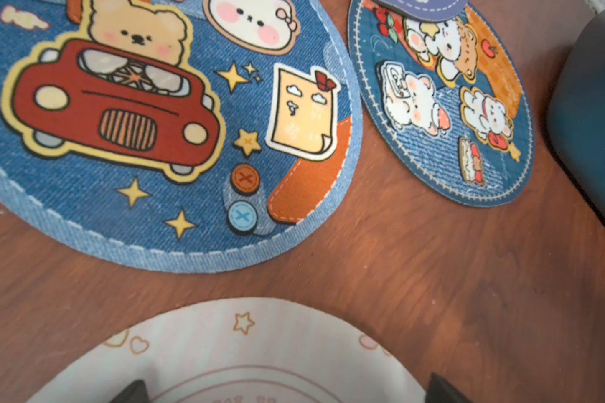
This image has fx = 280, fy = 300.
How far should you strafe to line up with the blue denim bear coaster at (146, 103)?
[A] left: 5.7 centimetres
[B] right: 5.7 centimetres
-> [A] left: 5.7 centimetres
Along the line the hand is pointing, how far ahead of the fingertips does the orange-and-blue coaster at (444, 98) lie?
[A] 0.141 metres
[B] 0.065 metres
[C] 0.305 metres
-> [A] 0.141 metres
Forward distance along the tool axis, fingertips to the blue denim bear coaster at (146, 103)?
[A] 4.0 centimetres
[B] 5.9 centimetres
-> [B] 5.9 centimetres
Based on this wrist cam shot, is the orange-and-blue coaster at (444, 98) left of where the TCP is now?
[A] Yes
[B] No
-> [B] No
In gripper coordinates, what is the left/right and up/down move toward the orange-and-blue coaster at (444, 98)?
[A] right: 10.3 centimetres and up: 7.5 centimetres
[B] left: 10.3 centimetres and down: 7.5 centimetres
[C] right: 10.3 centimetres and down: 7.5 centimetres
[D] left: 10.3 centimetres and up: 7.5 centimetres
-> [A] right: 10.3 centimetres and up: 7.5 centimetres
